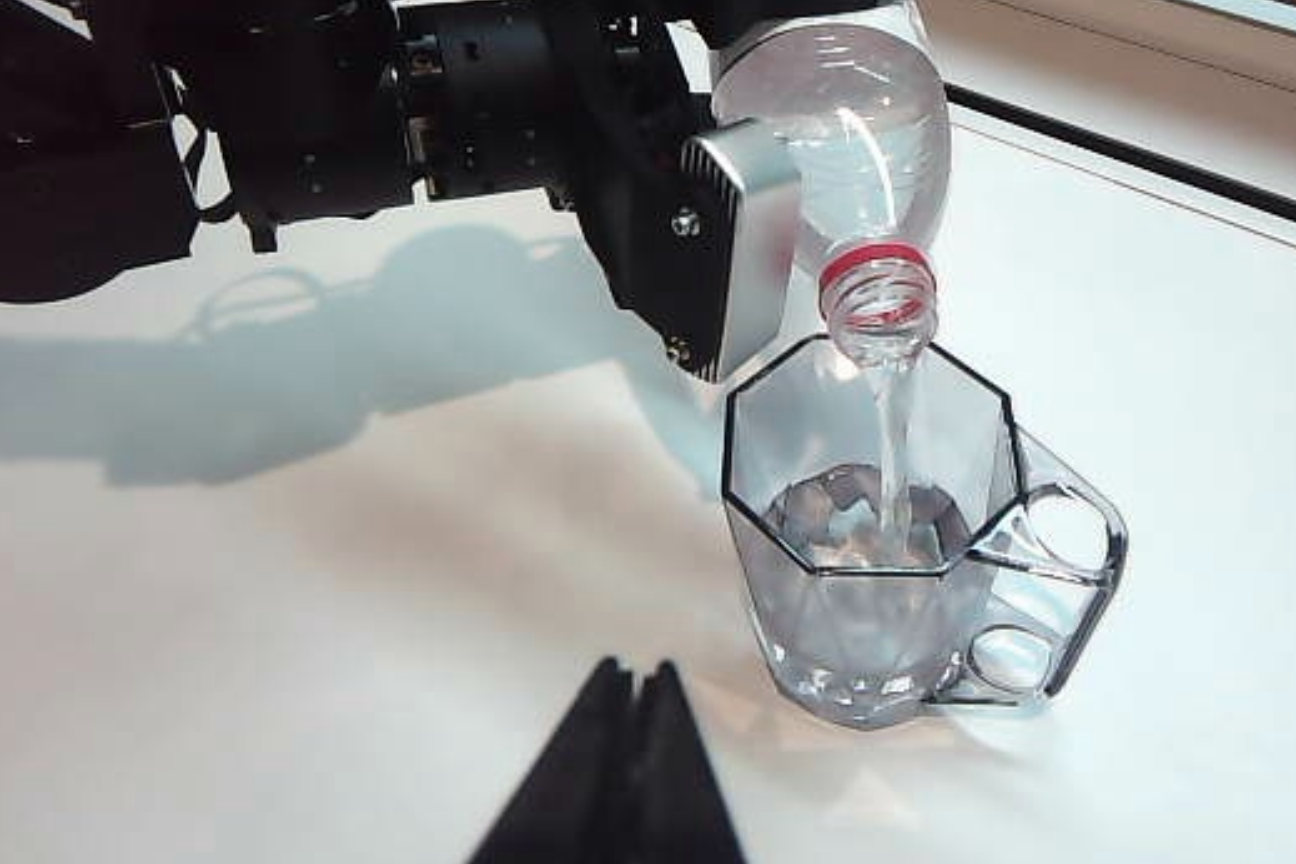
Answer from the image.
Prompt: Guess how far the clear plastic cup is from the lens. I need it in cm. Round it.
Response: 28 cm.

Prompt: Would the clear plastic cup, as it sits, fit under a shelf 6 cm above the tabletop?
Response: No.

